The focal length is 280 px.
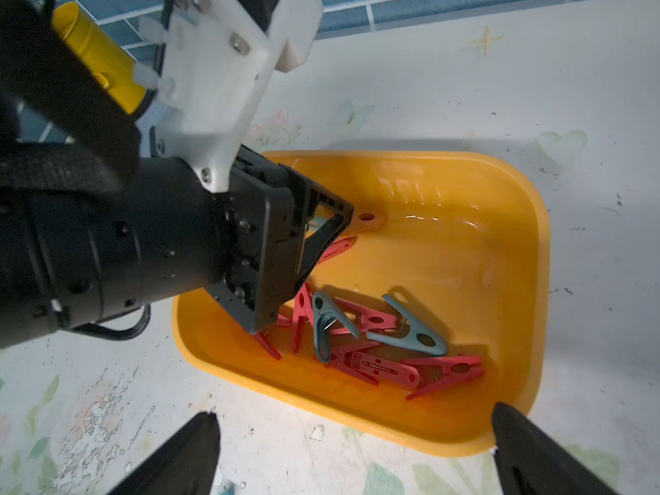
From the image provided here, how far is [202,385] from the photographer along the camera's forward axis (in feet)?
0.890

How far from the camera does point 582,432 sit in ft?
0.537

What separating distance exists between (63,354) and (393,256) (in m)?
0.402

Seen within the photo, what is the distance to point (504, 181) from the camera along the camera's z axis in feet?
0.570

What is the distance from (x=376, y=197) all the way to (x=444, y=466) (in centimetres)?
19.0

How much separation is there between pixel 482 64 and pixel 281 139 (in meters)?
0.227

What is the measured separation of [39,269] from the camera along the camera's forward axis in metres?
0.084

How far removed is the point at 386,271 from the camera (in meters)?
0.242

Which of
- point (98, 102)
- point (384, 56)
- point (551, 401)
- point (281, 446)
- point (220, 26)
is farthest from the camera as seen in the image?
point (384, 56)

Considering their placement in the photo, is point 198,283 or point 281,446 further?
point 281,446

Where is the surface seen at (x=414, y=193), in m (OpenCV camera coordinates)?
(0.068, -0.040, 0.223)

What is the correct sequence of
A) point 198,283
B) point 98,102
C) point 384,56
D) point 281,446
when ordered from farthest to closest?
point 384,56
point 281,446
point 198,283
point 98,102

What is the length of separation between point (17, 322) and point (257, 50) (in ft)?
0.351

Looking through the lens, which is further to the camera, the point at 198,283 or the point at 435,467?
the point at 435,467

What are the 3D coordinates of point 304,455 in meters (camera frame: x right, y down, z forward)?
(-0.020, 0.151, 0.218)

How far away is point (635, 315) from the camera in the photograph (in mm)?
174

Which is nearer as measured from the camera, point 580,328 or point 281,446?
point 580,328

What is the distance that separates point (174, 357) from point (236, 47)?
282 millimetres

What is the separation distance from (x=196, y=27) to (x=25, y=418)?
1.496ft

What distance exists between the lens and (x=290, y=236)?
0.407 ft

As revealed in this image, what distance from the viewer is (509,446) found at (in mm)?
78

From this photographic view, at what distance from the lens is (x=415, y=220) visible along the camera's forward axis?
0.248m

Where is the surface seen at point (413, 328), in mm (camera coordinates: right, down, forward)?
(63, 56, 207)
